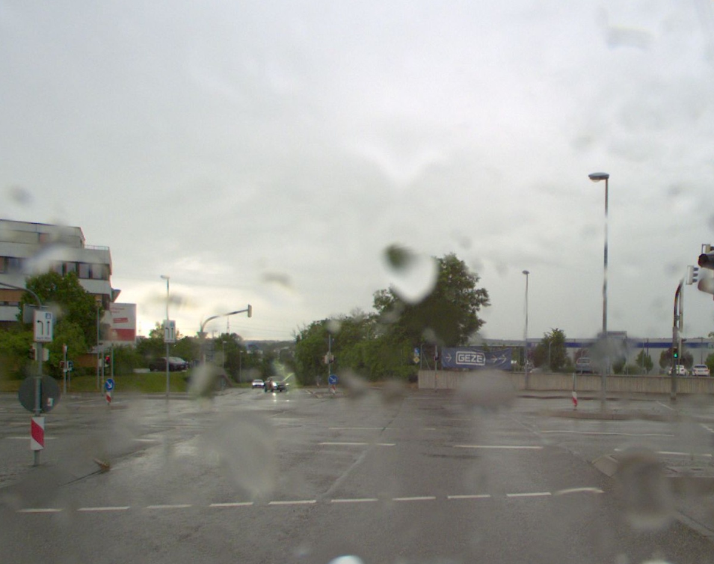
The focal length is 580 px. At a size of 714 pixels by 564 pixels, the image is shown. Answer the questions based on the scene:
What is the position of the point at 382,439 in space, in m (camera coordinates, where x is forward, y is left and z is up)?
(12.90, -0.62, -3.48)

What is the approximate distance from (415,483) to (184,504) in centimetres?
279

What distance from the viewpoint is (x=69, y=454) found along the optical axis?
9.70 metres

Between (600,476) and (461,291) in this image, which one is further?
(461,291)

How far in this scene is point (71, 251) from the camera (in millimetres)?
67912

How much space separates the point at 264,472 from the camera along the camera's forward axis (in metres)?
8.89

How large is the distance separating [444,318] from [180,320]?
2091 centimetres

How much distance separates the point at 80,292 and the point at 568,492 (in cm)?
6206

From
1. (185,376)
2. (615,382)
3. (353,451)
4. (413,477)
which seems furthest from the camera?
(185,376)

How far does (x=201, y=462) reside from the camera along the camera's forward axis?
10.5m

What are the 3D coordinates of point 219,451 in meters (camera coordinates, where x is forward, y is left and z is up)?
(11.79, 2.62, -3.33)

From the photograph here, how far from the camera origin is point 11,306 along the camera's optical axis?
65.8 metres

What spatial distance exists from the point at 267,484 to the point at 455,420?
10631 millimetres

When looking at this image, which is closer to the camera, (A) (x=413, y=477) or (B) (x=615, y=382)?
(A) (x=413, y=477)

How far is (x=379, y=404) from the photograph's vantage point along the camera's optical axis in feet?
86.5

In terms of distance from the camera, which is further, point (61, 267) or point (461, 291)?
point (61, 267)

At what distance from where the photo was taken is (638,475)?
6678 millimetres

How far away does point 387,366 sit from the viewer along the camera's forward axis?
64570mm

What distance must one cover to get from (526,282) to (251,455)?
3058 cm

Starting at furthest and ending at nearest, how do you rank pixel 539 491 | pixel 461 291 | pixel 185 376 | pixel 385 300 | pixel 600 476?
1. pixel 185 376
2. pixel 385 300
3. pixel 461 291
4. pixel 600 476
5. pixel 539 491

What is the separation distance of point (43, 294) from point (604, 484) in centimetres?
6295

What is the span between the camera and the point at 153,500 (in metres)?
7.30

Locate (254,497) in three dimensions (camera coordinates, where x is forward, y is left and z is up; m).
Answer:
(7.06, 1.20, -2.57)
